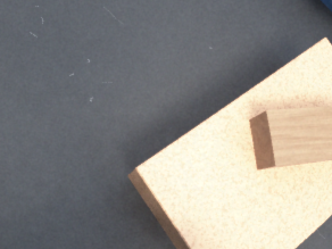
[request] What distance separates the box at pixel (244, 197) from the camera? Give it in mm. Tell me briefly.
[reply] The camera is separated from the box at pixel (244, 197) by 195 mm.
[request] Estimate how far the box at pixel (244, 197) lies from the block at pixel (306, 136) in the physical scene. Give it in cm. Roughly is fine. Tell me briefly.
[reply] Straight-line distance, the block at pixel (306, 136) to the box at pixel (244, 197): 5 cm.
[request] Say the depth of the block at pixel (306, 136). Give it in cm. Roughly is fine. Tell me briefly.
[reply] The camera is separated from the block at pixel (306, 136) by 18 cm.
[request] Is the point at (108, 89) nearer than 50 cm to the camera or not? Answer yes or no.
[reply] yes
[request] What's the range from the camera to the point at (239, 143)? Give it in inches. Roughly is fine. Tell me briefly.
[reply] From the lens, the point at (239, 143) is about 8 in away.
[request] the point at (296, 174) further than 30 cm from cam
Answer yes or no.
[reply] no
